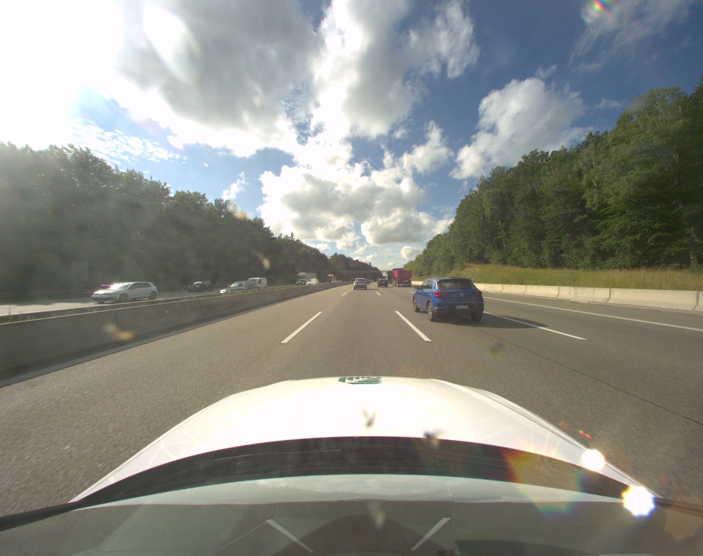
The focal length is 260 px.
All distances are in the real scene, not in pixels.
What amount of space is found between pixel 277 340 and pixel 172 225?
5834 centimetres

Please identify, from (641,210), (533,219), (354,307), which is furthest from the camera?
(533,219)

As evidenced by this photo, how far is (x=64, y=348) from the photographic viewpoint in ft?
17.9

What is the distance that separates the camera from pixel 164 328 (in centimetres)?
814

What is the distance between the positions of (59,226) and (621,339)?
5551 centimetres

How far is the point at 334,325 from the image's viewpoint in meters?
8.78

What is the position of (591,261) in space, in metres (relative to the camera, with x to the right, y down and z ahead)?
(27.62, -1.74, 30.92)

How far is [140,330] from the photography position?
731cm

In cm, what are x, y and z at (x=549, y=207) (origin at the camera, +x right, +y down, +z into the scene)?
(2840, -1004, 3875)

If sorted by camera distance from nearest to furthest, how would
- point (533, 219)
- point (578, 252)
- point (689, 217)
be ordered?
point (689, 217) → point (578, 252) → point (533, 219)

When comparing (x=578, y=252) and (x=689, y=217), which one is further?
(x=578, y=252)

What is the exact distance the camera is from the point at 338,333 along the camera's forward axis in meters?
7.35

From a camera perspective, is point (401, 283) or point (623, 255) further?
point (401, 283)

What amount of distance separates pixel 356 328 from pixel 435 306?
249 cm

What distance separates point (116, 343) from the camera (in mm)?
6455

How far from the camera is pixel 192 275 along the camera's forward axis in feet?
191

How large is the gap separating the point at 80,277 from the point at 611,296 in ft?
142

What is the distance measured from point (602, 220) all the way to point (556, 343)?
3543 cm

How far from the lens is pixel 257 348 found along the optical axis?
5.85m

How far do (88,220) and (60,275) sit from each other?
2351cm

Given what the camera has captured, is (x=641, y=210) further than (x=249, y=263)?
No

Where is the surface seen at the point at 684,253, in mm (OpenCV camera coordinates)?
(30643, -2131, 24596)

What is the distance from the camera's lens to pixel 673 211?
23174 millimetres
